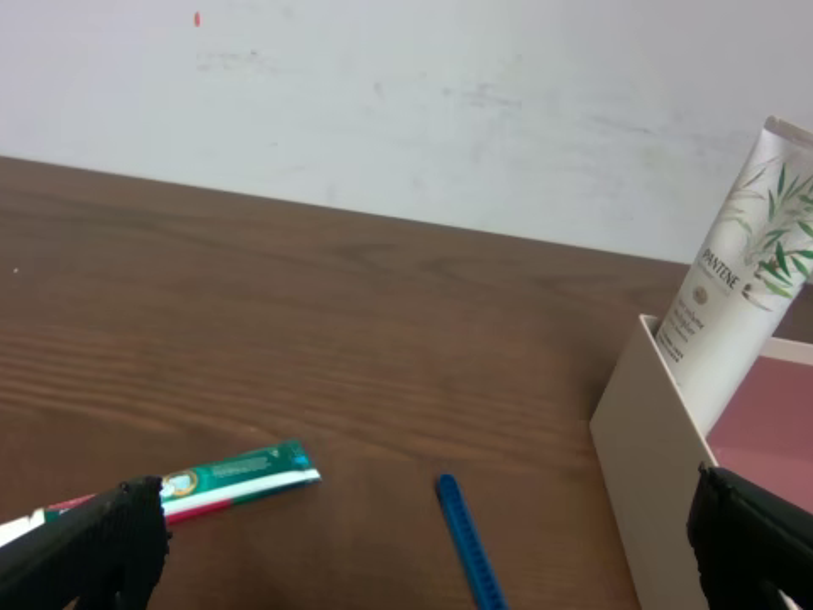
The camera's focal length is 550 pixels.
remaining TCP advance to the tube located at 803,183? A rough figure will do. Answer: 16 cm
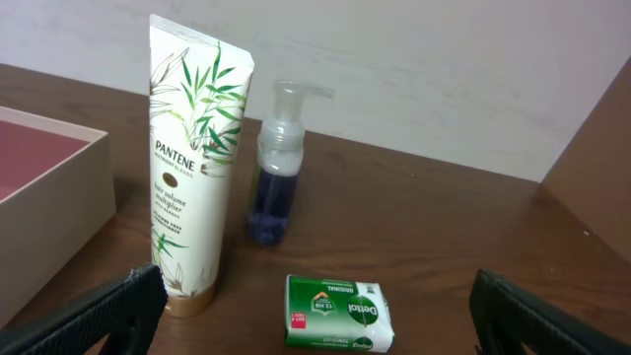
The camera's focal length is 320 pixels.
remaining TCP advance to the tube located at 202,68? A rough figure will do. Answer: 10 cm
